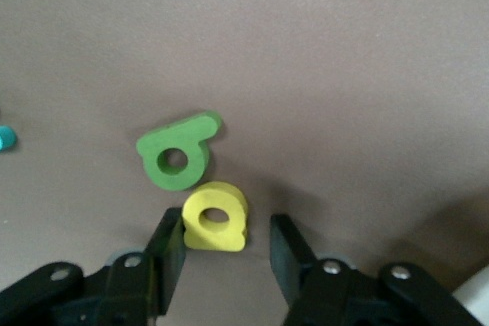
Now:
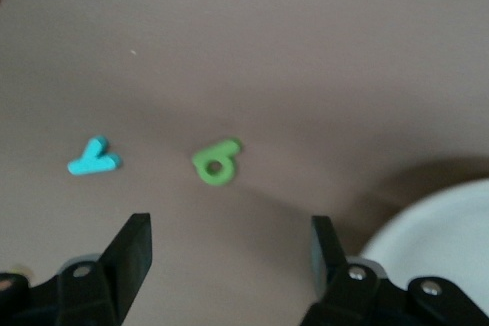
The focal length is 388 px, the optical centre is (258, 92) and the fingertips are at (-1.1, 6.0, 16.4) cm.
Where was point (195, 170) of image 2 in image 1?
[140, 163]
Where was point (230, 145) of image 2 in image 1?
[204, 123]
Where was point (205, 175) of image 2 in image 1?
[156, 172]
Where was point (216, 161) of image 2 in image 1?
[177, 150]
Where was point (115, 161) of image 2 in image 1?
[4, 139]
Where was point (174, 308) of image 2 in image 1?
out of view
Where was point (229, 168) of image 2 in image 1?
[197, 162]
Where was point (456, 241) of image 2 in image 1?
out of view
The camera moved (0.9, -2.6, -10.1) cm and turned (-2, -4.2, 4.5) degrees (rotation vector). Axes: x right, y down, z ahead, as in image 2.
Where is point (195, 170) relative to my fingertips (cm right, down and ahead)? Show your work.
Same point in image 1: (140, 163)
Lens distortion: small
Without the rotation = (140, 163) rotated by (2, 4.2, -4.5) degrees = (176, 156)
Disparity in x = 176 - 195 = -19 px
Pixels from centre = 176 - 258 = -82 px
Depth = (focal length * move right - pixels from centre * move ahead) / disparity = (388 * 0.9 - (-82) * (-10.1)) / (-19) = (349.2 - 828.2) / (-19) = -479 / (-19) = 25.2 cm
Right of the camera = (x - centre x) * depth / focal length = (195 - 258) * 25.2 / 388 = -4.1 cm
Down from the camera = (y - centre y) * depth / focal length = (170 - 92) * 25.2 / 388 = 5.1 cm
From the fingertips = (right, down, depth) - fingertips = (-4.1, 5.1, 25.2) - (-1.1, 6.0, 16.4) = (-3.0, -0.9, 8.8) cm
Between the fingers? no
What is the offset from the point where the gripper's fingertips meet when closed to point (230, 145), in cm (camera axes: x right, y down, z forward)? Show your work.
Same point in image 1: (204, 123)
Lens distortion: small
Without the rotation = (204, 123) rotated by (2, 4.2, -4.5) degrees = (235, 112)
Disparity in y = 112 - 145 = -33 px
Pixels from centre = 112 - 92 = 20 px
Depth = (focal length * move down - pixels from centre * move ahead) / disparity = (388 * (-2.6) - 20 * (-10.1)) / (-33) = (-1008.8 - (-202)) / (-33) = -806.8 / (-33) = 24.4 cm
Right of the camera = (x - centre x) * depth / focal length = (230 - 258) * 24.4 / 388 = -1.8 cm
Down from the camera = (y - centre y) * depth / focal length = (145 - 92) * 24.4 / 388 = 3.3 cm
From the fingertips = (right, down, depth) - fingertips = (-1.8, 3.3, 24.4) - (-1.1, 6.0, 16.4) = (-0.7, -2.7, 8.0) cm
Between the fingers? no
